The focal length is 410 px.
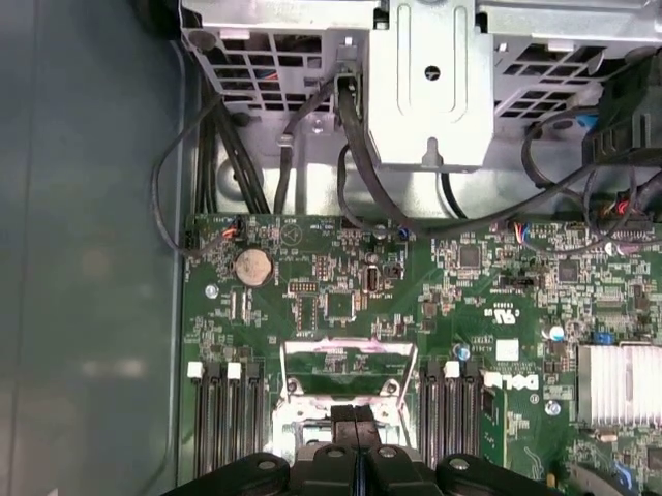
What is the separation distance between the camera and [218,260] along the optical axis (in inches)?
9.14

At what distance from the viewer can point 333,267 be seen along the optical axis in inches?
9.19

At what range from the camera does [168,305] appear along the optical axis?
218 millimetres

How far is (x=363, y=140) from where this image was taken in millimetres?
165

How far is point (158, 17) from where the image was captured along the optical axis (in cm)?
17.7

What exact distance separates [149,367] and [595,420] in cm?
23.8

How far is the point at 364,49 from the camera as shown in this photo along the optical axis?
0.166m

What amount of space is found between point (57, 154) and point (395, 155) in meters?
0.113

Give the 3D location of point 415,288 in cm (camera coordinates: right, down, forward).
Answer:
(4.9, 2.1, 23.4)

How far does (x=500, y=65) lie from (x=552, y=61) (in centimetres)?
2.2

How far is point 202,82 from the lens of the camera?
0.765 feet

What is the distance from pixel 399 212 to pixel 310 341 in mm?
91

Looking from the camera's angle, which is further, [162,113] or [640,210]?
[640,210]

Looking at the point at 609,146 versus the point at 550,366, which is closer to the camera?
the point at 609,146

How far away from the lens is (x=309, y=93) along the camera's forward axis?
0.218m

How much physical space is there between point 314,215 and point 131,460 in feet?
0.486

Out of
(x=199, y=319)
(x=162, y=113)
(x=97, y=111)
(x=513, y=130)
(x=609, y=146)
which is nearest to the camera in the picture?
(x=97, y=111)

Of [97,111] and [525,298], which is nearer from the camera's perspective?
[97,111]

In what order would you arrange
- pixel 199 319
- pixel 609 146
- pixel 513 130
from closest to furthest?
pixel 609 146 < pixel 199 319 < pixel 513 130

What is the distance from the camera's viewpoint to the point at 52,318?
0.124 m

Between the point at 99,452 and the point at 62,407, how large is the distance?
0.110 ft

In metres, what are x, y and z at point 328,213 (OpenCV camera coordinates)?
(0.000, -0.023, 0.248)

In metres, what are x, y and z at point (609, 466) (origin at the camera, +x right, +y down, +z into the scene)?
(0.160, 0.122, 0.231)
